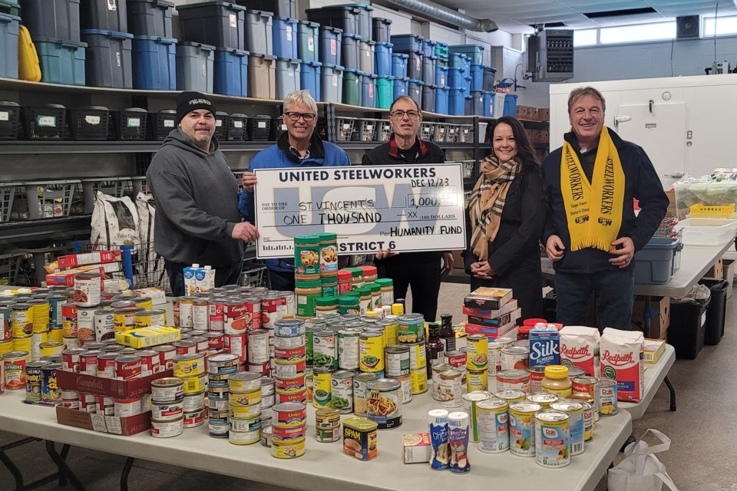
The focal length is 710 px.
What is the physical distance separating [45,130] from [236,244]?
1.94 metres

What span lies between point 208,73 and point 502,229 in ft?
11.5

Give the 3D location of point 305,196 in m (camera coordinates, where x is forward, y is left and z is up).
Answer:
(3.50, 0.31, 0.24)

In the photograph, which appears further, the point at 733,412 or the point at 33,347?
the point at 733,412

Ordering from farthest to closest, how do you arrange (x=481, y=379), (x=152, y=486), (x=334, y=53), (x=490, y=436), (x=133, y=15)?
(x=334, y=53), (x=133, y=15), (x=152, y=486), (x=481, y=379), (x=490, y=436)

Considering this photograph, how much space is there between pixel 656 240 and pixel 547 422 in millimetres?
2510

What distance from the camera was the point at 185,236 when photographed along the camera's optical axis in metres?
3.56

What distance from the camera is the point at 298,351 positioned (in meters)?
1.88

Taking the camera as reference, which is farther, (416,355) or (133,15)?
(133,15)

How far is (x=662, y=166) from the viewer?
8250 millimetres

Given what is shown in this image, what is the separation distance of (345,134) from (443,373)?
6143 millimetres

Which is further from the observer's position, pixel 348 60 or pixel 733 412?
pixel 348 60

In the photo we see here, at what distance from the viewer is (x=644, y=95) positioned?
8.19 m

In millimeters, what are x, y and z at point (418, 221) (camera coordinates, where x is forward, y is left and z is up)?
(3537, -248, 121)

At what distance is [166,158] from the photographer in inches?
137

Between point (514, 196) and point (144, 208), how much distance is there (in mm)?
2905

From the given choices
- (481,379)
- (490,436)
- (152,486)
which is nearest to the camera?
(490,436)

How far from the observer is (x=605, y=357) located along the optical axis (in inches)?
81.3

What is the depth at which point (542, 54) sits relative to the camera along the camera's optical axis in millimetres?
13531

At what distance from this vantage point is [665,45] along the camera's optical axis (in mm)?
14125

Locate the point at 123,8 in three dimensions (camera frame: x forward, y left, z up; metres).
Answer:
(5.29, 1.83, 1.78)

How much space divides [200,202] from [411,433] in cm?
214

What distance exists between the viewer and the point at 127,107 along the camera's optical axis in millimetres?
6082
